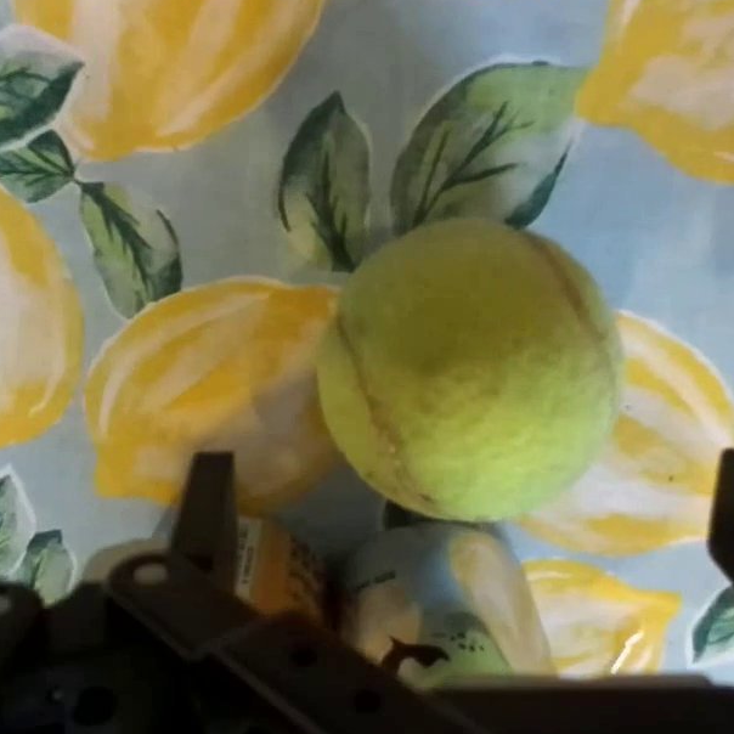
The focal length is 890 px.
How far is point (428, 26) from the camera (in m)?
0.198
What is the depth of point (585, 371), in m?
0.168
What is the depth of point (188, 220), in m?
0.221
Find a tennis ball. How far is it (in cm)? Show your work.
Position in the image: (472, 343)
Edge pixels: (416, 509), (527, 233)
Span in the image = sqrt((527 - 416)**2 + (509 - 233)**2) = 297 px
Actual span ~ 6.0 cm
Distance = focal length * actual span / span in the image = 890 * 6.0 / 297 = 18.0 cm
